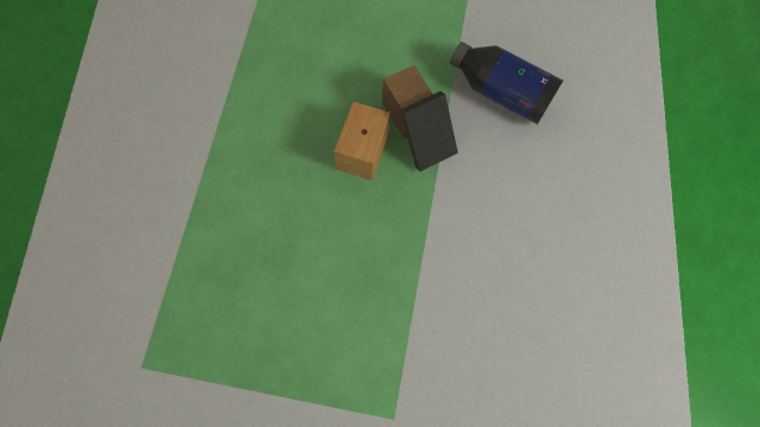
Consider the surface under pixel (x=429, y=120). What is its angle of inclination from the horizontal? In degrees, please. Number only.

54

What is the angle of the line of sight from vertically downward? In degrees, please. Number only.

19

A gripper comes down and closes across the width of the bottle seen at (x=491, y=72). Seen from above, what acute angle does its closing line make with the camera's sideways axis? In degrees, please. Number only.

62

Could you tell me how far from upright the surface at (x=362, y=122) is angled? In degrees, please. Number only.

89

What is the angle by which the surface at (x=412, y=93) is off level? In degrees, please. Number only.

0

